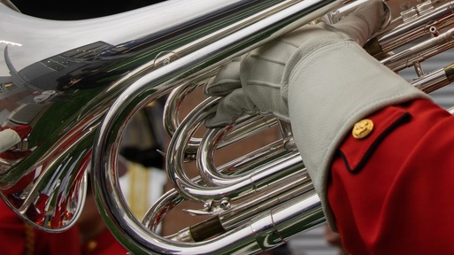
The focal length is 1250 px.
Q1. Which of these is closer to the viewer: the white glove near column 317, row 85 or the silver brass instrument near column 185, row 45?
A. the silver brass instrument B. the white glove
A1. B. the white glove

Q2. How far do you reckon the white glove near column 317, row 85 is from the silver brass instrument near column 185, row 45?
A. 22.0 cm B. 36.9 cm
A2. A. 22.0 cm

